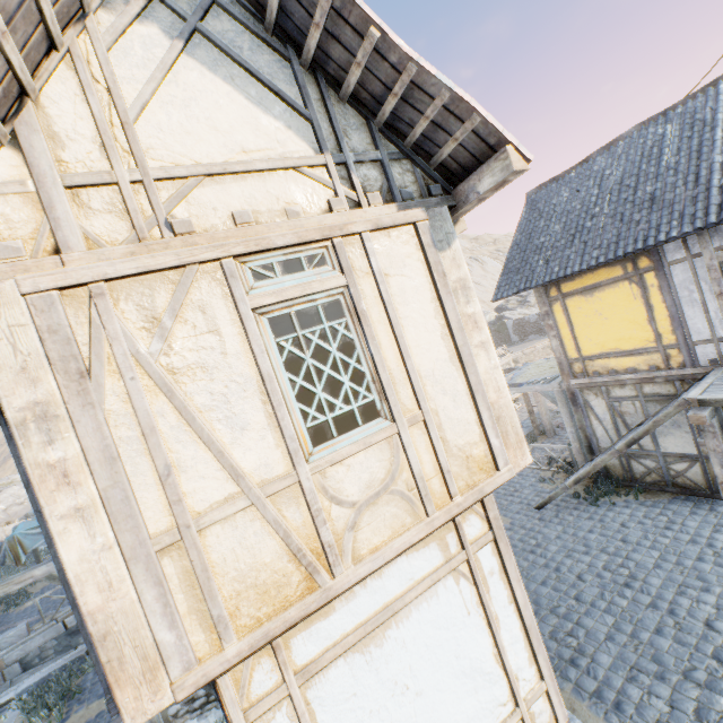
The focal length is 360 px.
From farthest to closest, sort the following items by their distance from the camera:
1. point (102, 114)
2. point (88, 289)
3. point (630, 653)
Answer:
point (630, 653), point (102, 114), point (88, 289)

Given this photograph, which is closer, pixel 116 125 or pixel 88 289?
pixel 88 289

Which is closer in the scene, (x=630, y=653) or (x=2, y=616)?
(x=630, y=653)

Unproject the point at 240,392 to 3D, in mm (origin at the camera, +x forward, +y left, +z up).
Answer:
(2846, 956, -245)

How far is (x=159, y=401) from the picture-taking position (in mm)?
2609

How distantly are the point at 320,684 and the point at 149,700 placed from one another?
132cm

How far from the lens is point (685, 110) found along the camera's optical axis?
27.9 feet

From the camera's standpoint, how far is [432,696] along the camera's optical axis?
3449 mm

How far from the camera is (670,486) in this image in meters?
8.80

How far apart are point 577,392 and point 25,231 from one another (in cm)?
1130

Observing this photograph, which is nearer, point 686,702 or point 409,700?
point 409,700

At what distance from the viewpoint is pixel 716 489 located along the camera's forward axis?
807 centimetres

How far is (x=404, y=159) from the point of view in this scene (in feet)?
12.9

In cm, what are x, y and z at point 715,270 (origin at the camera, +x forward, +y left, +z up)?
(701, -687, 176)

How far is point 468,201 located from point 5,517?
37.6 m

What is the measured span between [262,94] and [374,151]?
1156 millimetres

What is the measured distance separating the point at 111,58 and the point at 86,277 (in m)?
1.83

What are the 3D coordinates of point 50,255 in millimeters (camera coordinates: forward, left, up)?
(2520, 2169, 736)

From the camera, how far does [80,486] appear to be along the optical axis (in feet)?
7.76

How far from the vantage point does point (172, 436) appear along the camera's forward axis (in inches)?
103

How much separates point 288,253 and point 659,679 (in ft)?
24.9

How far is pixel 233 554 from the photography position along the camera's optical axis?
2.70 m

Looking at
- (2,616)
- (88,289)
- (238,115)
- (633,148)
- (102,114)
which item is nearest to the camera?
(88,289)
